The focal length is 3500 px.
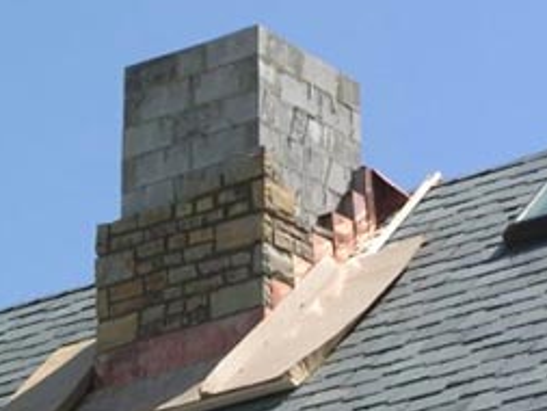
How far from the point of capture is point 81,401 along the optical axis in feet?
53.7

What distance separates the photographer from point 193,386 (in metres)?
15.8

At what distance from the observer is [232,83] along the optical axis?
17.3 metres

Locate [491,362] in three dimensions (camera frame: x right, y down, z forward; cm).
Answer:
(90, 65, 1450)

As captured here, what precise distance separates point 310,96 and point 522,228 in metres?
2.04

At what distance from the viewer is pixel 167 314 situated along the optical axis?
16.4 metres

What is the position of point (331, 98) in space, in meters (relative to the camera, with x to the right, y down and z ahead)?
(0.29, -0.54, 17.55)

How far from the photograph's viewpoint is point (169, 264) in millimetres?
16639

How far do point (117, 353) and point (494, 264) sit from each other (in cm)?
197

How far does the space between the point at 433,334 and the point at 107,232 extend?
2385 millimetres

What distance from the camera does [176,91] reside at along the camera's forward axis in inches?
686

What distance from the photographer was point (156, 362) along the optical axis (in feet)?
53.4

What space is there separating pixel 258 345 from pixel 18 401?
4.66 ft

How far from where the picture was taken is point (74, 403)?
16.3 m

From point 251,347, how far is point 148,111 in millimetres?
2069

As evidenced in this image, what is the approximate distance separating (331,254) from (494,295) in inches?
61.4

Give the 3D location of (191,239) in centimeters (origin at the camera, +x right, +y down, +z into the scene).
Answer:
(-39, 16, 1662)

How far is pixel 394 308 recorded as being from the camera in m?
15.7
